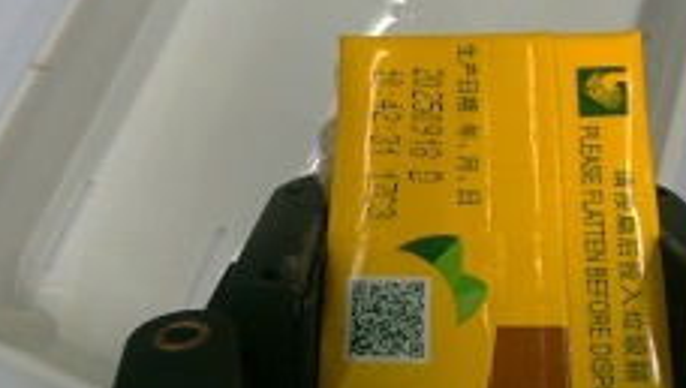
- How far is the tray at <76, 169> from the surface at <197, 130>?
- About 46 mm.
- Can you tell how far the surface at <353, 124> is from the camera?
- About 89 mm.
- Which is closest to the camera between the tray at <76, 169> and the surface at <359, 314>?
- The surface at <359, 314>.
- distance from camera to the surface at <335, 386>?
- About 79 mm.
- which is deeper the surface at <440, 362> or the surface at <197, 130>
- The surface at <197, 130>.
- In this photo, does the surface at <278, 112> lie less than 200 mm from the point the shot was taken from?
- No.
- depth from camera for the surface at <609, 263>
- About 79 mm.
